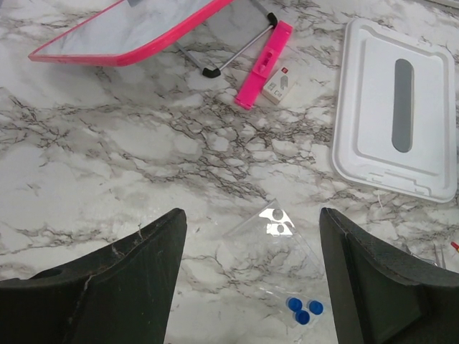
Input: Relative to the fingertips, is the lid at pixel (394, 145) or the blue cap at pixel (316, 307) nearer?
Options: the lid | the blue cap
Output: the blue cap
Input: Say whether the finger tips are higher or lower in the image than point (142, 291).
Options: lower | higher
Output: higher
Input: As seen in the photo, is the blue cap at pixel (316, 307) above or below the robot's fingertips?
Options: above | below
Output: below
